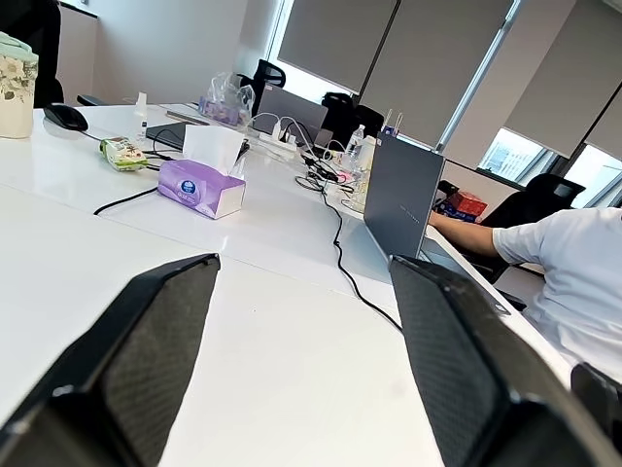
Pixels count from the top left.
How far away does the purple tissue box @ (199, 188) sit from the point where this was shot? No need to be exact. Answer: 0.51 meters
Out of the surface at (532, 231) and the surface at (426, 217), which is closer in? Answer: the surface at (426, 217)
If I'm looking through this camera, how far away is the surface at (139, 112)? No need to be exact. Answer: 0.68 meters
